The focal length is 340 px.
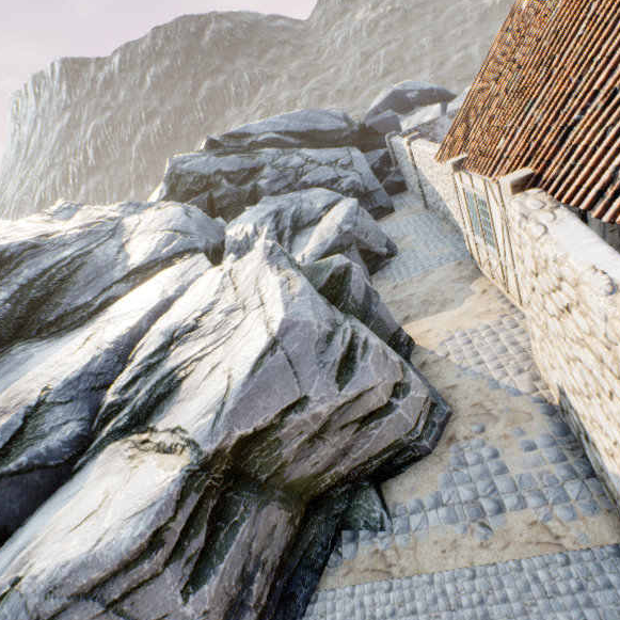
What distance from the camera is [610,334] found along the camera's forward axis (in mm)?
2600

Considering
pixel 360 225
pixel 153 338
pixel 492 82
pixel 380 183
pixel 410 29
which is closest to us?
pixel 153 338

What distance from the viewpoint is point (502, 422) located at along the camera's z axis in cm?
532

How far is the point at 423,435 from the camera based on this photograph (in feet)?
17.7

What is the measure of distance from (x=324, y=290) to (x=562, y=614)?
5121 millimetres

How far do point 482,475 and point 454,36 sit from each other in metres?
75.7

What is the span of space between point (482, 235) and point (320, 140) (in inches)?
645

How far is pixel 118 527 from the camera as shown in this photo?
12.1 ft

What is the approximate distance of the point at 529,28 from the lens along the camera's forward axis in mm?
6771

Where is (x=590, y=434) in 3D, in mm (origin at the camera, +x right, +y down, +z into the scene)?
(3277, 1456, 3896)

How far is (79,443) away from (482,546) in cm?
645

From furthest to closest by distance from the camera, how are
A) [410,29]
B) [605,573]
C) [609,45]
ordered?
[410,29], [609,45], [605,573]

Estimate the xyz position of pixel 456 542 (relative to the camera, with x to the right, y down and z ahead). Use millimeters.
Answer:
(1843, 2924, 4235)

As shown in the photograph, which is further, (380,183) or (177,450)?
(380,183)

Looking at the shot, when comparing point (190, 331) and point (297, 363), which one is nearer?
point (297, 363)

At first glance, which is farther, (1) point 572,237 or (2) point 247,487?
(2) point 247,487

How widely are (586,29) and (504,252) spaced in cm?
359

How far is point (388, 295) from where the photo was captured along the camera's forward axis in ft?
34.2

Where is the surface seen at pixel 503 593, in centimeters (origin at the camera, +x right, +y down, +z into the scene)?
(210, 308, 365)

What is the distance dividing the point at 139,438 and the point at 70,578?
79.2 inches

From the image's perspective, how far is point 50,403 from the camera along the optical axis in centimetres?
653

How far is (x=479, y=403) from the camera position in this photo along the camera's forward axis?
5781mm

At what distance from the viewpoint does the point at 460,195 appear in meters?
8.75
